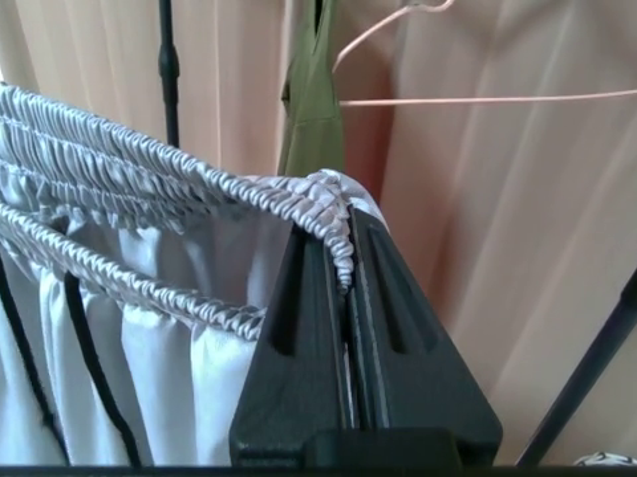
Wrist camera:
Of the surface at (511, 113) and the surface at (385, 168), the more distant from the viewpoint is the surface at (385, 168).
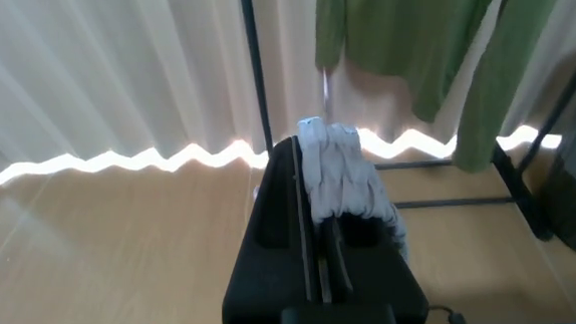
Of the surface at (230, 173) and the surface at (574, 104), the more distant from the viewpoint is the surface at (230, 173).
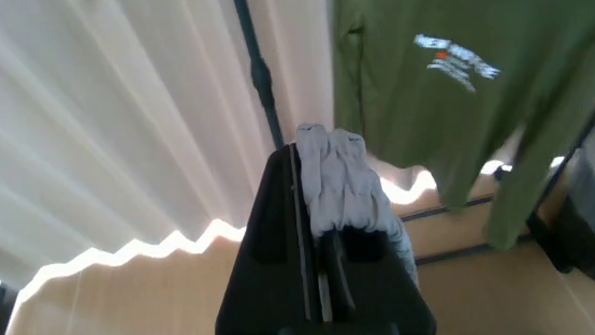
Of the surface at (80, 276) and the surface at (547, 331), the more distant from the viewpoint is the surface at (80, 276).
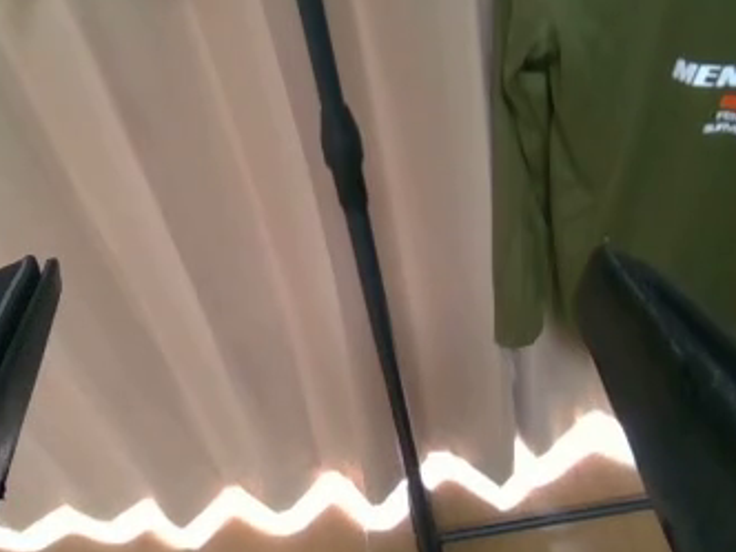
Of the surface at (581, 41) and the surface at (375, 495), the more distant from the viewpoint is the surface at (375, 495).
